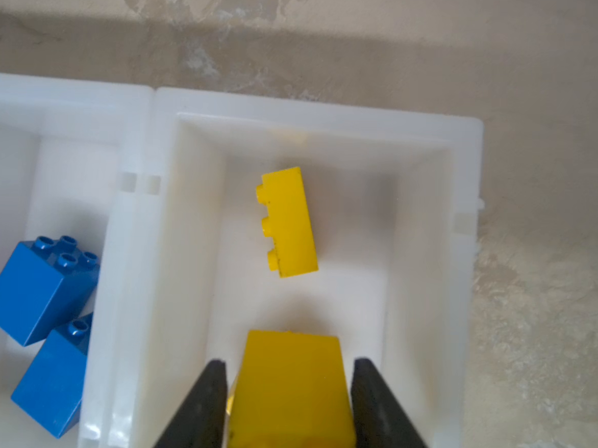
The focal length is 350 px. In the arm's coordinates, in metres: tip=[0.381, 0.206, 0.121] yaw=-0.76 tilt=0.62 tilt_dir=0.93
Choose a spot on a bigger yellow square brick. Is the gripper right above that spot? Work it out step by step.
Bigger yellow square brick: pixel (303, 443)
Going straight down, the gripper lands at: (286, 383)
Offset right in the image ≈ 0.006 m
Offset up in the image ≈ -0.006 m
Image right, in the arm's axes = (cos(yaw), sin(yaw)) = (cos(-0.76), sin(-0.76)) = (0.725, -0.689)
Image up, in the arm's axes = (-sin(yaw), cos(yaw)) = (0.689, 0.725)
Move = offset right × image right + offset up × image up = 0.006 × (0.725, -0.689) + (-0.006) × (0.689, 0.725) = (0.000, -0.008) m
Goal = tip + move = (0.381, 0.206) + (0.000, -0.008) = (0.381, 0.198) m
Length of the move = √(0.000² + (-0.008)²) = 0.008 m
Lined up (within 0.02 m)? 0.008 < 0.02, so yes
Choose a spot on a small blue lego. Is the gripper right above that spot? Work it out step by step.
Small blue lego: pixel (45, 284)
Going straight down, the gripper lands at: (286, 383)
Offset right in the image ≈ -0.126 m
Offset up in the image ≈ 0.017 m
Image right, in the arm's axes = (cos(yaw), sin(yaw)) = (cos(-0.76), sin(-0.76)) = (0.725, -0.689)
Image up, in the arm's axes = (-sin(yaw), cos(yaw)) = (0.689, 0.725)
Move = offset right × image right + offset up × image up = -0.126 × (0.725, -0.689) + 0.017 × (0.689, 0.725) = (-0.080, 0.099) m
Goal = tip + move = (0.381, 0.206) + (-0.080, 0.099) = (0.301, 0.305) m
Length of the move = √((-0.080)² + 0.099²) = 0.127 m
Lined up (within 0.02 m)? 0.127 ≥ 0.02, so no
